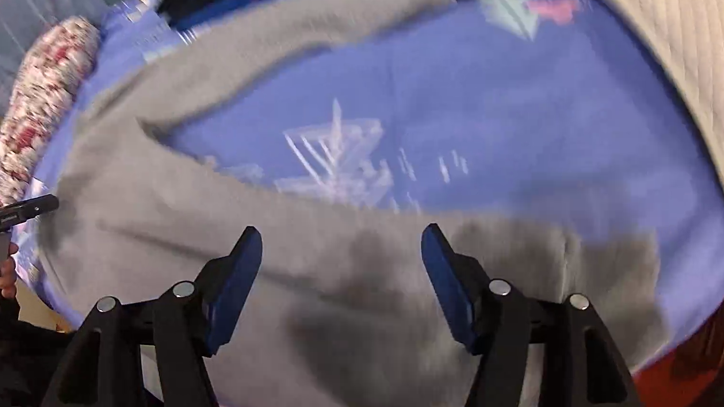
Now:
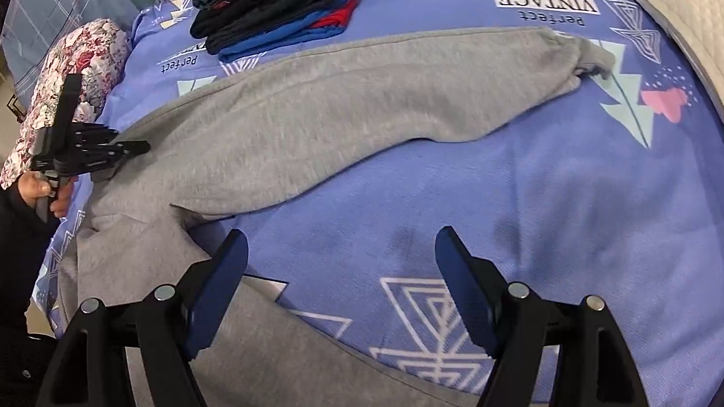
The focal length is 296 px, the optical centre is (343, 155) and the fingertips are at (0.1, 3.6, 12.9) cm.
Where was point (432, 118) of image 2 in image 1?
[327, 32]
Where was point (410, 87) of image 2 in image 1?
[311, 14]
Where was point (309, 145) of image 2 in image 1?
[240, 65]
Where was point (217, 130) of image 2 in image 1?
[174, 71]
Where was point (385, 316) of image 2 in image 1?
[286, 157]
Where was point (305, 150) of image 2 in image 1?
[237, 68]
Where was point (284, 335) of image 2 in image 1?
[212, 189]
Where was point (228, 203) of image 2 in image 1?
[180, 113]
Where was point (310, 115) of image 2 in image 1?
[241, 47]
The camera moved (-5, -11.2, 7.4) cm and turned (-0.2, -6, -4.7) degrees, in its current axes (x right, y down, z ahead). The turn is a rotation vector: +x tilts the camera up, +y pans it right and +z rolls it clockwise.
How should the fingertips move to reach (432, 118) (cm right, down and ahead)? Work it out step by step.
Match in image 1: (327, 32)
Lens distortion: too large to triangulate
Estimated depth: about 25.0 cm
Right of the camera: about 7.7 cm
Down from the camera: about -3.2 cm
From the fingertips = (right, down, depth) - fingertips = (7.7, -3.2, 25.0) - (0.1, 3.6, 12.9) = (7.6, -6.8, 12.1) cm
Between the fingers? no
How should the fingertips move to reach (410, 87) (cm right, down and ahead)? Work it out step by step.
Match in image 1: (311, 14)
Lens distortion: too large to triangulate
Estimated depth: about 25.3 cm
Right of the camera: about 5.9 cm
Down from the camera: about -6.1 cm
From the fingertips = (right, down, depth) - fingertips = (5.9, -6.1, 25.3) - (0.1, 3.6, 12.9) = (5.8, -9.7, 12.4) cm
Between the fingers? no
